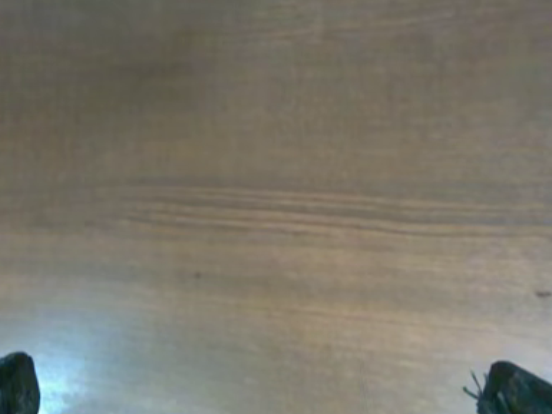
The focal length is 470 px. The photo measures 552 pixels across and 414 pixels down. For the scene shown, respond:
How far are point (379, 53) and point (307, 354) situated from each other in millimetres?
263

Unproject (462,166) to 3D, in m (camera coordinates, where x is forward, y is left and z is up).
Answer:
(0.371, -0.147, 0.032)

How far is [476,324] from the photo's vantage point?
1.176 feet

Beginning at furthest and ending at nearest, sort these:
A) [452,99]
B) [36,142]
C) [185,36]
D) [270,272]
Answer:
[36,142] → [185,36] → [270,272] → [452,99]

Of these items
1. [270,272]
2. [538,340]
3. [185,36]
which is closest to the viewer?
[538,340]

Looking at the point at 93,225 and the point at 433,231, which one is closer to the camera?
the point at 433,231

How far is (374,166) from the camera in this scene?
0.392 m

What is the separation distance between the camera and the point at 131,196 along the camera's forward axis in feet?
1.508

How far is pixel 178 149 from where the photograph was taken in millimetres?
449

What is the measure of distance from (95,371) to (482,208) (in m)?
0.388

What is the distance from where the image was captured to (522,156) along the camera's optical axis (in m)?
0.359

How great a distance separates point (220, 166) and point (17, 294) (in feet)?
0.881

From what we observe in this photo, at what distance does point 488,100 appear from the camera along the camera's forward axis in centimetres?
37.0

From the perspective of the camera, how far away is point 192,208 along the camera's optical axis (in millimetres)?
438

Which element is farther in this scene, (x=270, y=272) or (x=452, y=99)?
(x=270, y=272)

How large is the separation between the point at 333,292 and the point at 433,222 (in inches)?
3.92

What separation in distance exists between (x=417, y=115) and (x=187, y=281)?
0.252m

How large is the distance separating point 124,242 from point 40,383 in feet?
0.577

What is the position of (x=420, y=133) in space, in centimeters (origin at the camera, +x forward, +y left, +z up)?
(38.3, -11.8, 6.0)

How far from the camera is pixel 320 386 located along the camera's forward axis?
0.390 meters

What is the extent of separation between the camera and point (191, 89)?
0.450m

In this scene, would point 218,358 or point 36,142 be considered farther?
point 36,142

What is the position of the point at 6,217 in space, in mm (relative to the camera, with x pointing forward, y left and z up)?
(506, 299, -11)
